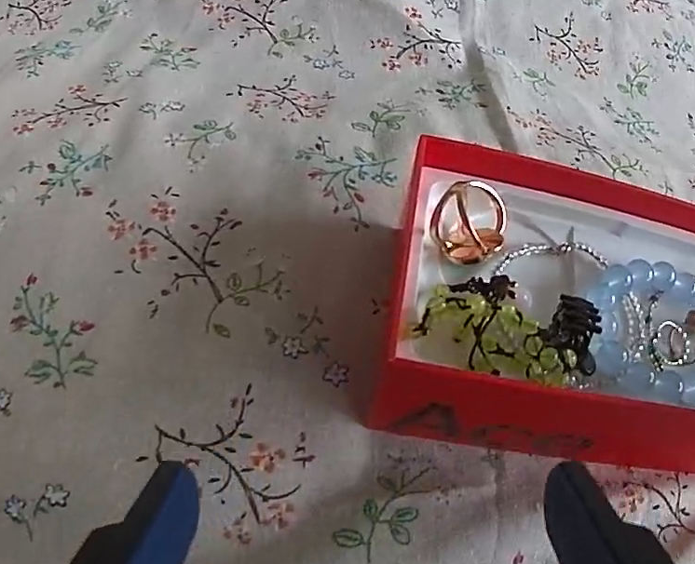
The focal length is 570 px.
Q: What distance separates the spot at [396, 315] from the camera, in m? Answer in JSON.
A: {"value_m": 0.161}
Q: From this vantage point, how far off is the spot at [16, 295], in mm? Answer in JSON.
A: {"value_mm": 202}
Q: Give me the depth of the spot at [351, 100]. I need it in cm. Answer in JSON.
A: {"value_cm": 30.3}
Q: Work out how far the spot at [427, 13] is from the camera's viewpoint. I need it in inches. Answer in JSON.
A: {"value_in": 13.8}
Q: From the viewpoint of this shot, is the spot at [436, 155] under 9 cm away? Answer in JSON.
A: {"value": false}
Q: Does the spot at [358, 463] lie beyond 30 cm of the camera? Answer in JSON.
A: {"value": false}
